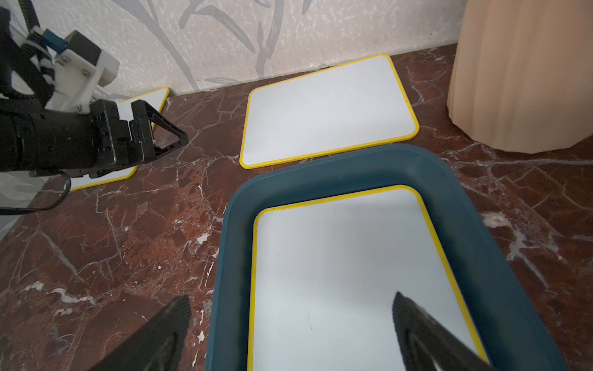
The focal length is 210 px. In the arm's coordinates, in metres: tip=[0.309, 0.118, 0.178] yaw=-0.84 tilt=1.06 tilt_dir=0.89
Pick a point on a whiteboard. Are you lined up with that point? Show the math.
Whiteboard: pixel (336, 272)
Going straight down, the gripper lands at: (330, 320)
Gap right in the image ~ 0.012 m
Gap up in the image ~ 0.043 m
Image right, in the arm's axes = (cos(yaw), sin(yaw)) = (cos(-0.84), sin(-0.84)) = (0.667, -0.745)
Image up, in the arm's axes = (-sin(yaw), cos(yaw)) = (0.745, 0.667)
Move = gap right * image right + gap up * image up = 0.012 * (0.667, -0.745) + 0.043 * (0.745, 0.667) = (0.040, 0.020) m
New position = tip + move = (0.309, 0.118) + (0.040, 0.020) = (0.349, 0.138) m
Distance to move = sqrt(0.040**2 + 0.020**2) = 0.045 m
Lined up (within 0.02 m)? 0.045 >= 0.02, so no
